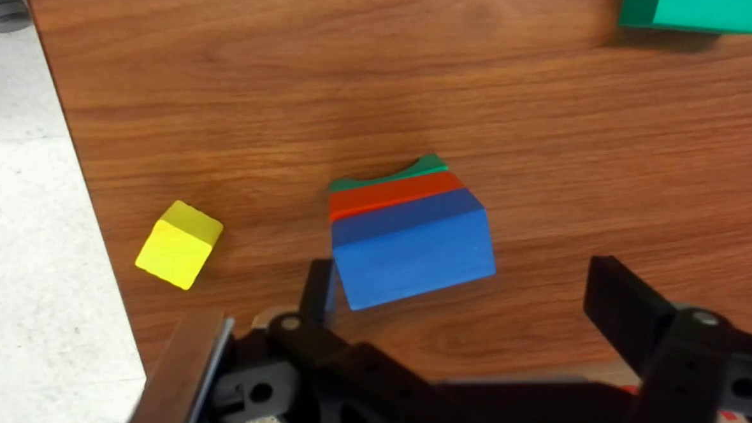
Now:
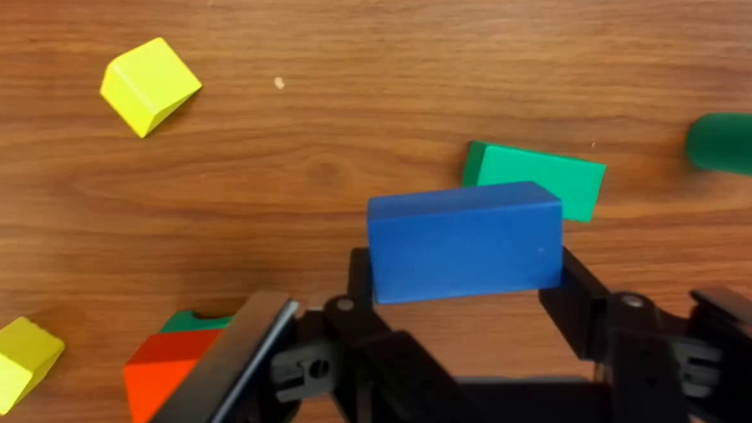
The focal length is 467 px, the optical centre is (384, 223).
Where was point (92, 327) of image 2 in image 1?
[248, 206]
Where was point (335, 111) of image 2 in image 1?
out of view
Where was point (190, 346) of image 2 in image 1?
[384, 194]
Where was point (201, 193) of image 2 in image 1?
[351, 50]
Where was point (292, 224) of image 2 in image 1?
[446, 76]
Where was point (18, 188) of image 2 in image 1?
[163, 61]
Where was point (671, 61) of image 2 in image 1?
out of view
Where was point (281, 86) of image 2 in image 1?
out of view
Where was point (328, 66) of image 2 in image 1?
out of view
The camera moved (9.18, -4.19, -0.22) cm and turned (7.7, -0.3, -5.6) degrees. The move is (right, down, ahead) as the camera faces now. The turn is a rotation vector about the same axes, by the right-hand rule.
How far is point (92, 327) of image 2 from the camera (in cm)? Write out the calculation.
In image 1: (248, 206)
Lens distortion: small
Corrected for the turn = (248, 206) rotated by (-7.7, 0.3, 5.6) degrees = (250, 256)
Shift in x = 250 - 92 = 158 px
Pixels from centre = 250 - 384 = -134 px
Depth = (focal length · move right - pixels from centre · move ahead) / shift = (467 · 9.18 - (-134) · (-0.22)) / 158 = (4287.06 - 29.48) / 158 = 4257.58 / 158 = 26.9 cm
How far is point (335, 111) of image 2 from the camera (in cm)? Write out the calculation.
In image 1: out of view, so can't triangulate
Depth ≈ 25.0 cm
